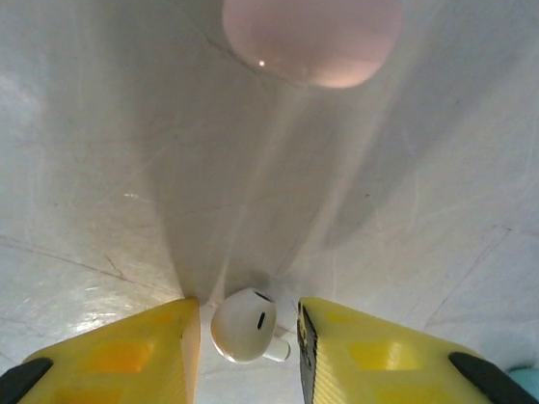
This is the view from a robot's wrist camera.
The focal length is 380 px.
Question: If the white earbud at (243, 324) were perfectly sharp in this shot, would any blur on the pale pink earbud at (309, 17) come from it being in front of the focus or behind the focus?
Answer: in front of the focus

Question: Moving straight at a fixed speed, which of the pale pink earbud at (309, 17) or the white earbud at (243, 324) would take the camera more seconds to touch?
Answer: the white earbud

